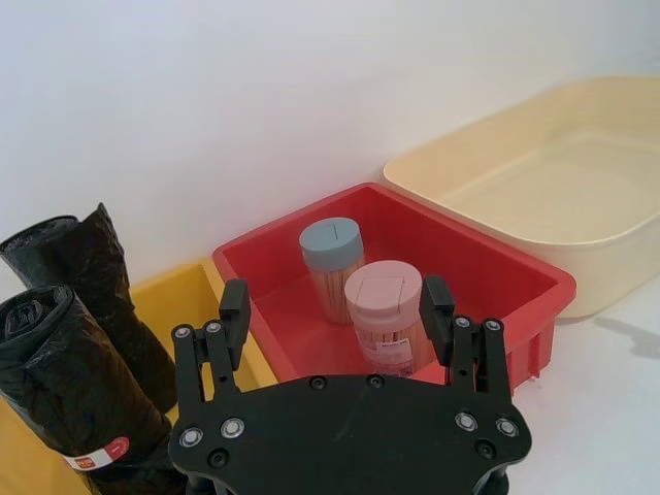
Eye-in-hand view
> depth check: the spot at pixel (x=170, y=361) vs the spot at pixel (x=564, y=52), which is farther
the spot at pixel (x=564, y=52)
> In this picture, how far from the camera is the spot at pixel (x=211, y=310)?
approx. 15.4 inches
> In three-dimensional space, how far apart are the spot at pixel (x=24, y=160) and the spot at pixel (x=171, y=128)?
approx. 4.4 inches
